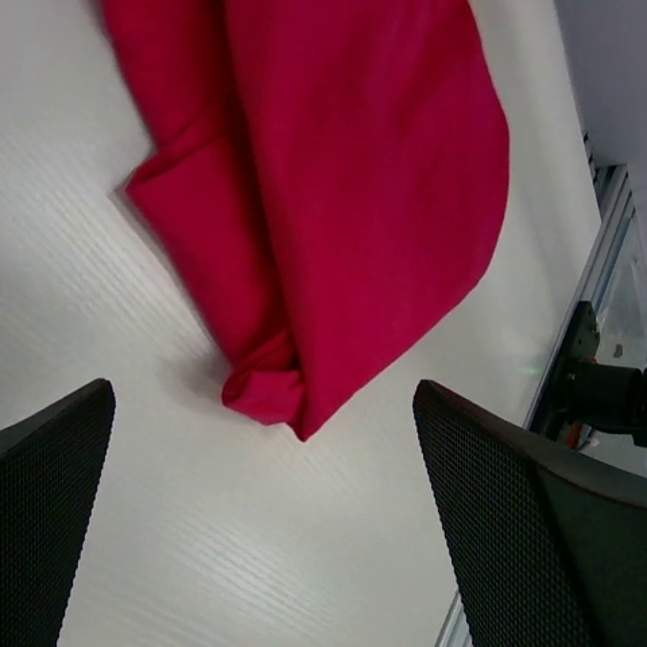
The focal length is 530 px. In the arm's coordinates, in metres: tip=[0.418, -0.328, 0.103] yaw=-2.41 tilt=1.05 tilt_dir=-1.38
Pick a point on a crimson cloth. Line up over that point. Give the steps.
Crimson cloth: at (321, 189)
Going straight down, the gripper lands at: (126, 366)
Error right in the picture ≈ 0.068 m
Error up in the picture ≈ 0.073 m
Picture right, in the arm's axes = (cos(yaw), sin(yaw)) = (cos(-2.41), sin(-2.41)) = (-0.744, -0.668)
Picture up, in the arm's axes = (-sin(yaw), cos(yaw)) = (0.668, -0.744)
Move = error right × picture right + error up × picture up = 0.068 × (-0.744, -0.668) + 0.073 × (0.668, -0.744) = (-0.002, -0.100) m
New position = tip + move = (0.418, -0.328) + (-0.002, -0.100) = (0.416, -0.428) m
Length of the move = √((-0.002)² + (-0.100)²) = 0.100 m
Already lined up (within 0.02 m)? 0.100 ≥ 0.02, so no
